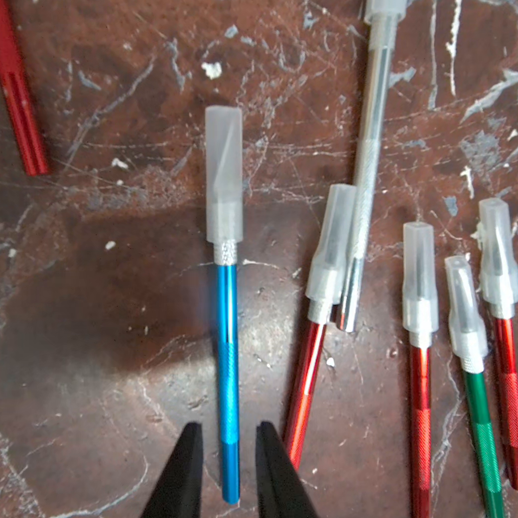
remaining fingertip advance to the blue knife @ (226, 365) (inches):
1.2
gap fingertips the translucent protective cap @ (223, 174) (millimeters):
74
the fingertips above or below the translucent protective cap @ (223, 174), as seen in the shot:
below
